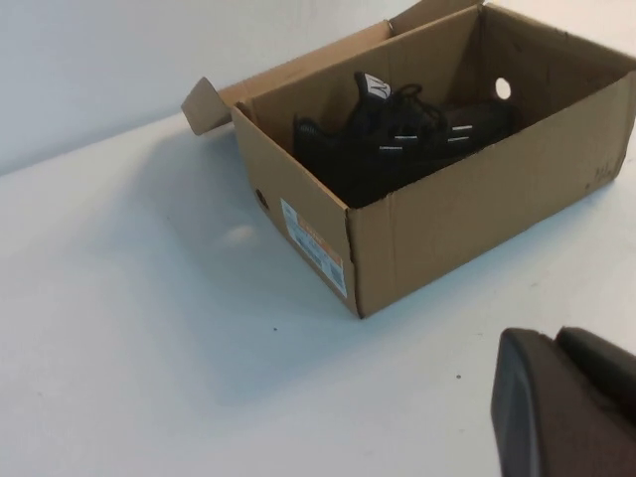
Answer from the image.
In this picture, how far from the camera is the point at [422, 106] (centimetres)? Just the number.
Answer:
62.2
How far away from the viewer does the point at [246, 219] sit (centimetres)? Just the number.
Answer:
65.3
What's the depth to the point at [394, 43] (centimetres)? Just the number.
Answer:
63.8
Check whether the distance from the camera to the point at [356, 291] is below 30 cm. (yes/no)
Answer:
No.
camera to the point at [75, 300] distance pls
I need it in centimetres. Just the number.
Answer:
60.1
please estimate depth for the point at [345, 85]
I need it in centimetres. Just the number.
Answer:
63.8
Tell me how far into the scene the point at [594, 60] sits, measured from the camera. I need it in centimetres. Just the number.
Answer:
56.9
